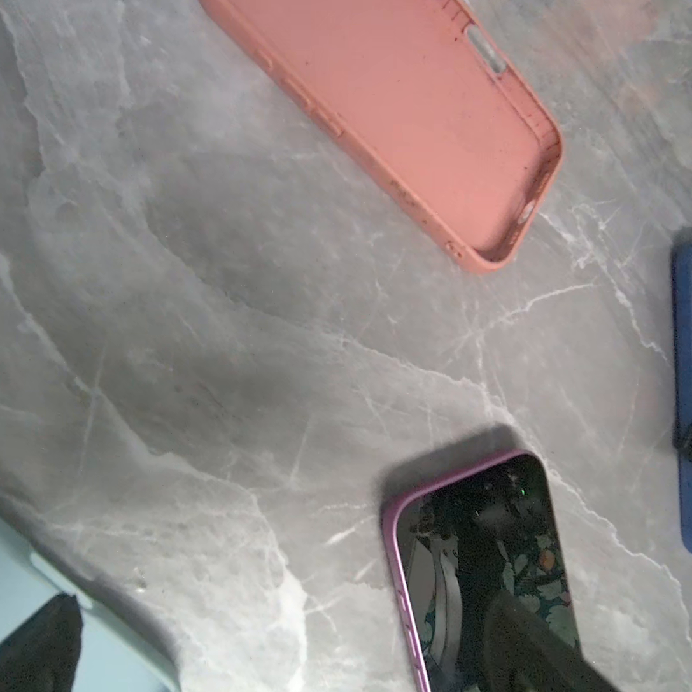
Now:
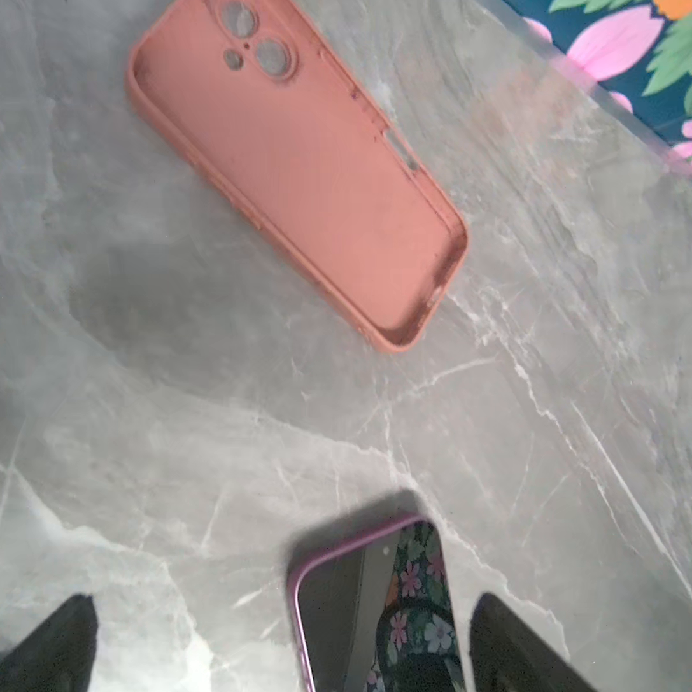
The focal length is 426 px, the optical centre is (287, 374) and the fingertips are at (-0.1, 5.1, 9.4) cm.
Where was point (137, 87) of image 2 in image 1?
out of view
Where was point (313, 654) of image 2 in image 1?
[414, 598]
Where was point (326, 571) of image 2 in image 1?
[422, 508]
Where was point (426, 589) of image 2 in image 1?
[533, 534]
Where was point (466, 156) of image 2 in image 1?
[553, 60]
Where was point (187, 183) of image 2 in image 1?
[261, 89]
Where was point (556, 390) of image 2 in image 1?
[661, 320]
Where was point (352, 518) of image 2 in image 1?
[446, 454]
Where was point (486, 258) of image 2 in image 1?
[579, 172]
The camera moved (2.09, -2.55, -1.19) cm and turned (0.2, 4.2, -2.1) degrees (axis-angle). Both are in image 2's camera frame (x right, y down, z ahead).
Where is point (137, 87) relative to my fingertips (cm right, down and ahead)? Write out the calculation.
Match in image 1: out of view, so can't triangulate
Depth ~ 14.8 cm
Right of the camera ~ -5.2 cm
Down from the camera ~ -9.4 cm
Offset = (right, down, depth) - fingertips = (-5.2, -9.4, 14.8) - (-0.1, 5.1, 9.4) = (-5.1, -14.5, 5.4) cm
If I closed now, would that point be between the fingertips? no
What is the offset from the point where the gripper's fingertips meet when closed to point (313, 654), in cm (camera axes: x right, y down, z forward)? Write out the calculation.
Match in image 1: (414, 598)
Lens distortion: small
Corrected for the turn = (414, 598) rotated by (-0.2, -4.2, 2.1) degrees = (373, 600)
Disparity in x = 373 - 313 = 60 px
Pixels from centre = 373 - 287 = 86 px
Depth = (focal length * move right - pixels from centre * move ahead) / disparity = (426 * 2.09 - 86 * (-1.19)) / 60 = (890.34 - (-102.34)) / 60 = 992.68 / 60 = 16.5 cm
Right of the camera ~ 1.0 cm
Down from the camera ~ 10.1 cm
Offset = (right, down, depth) - fingertips = (1.0, 10.1, 16.5) - (-0.1, 5.1, 9.4) = (1.1, 5.0, 7.1) cm
If I closed now, would that point be between the fingertips? no
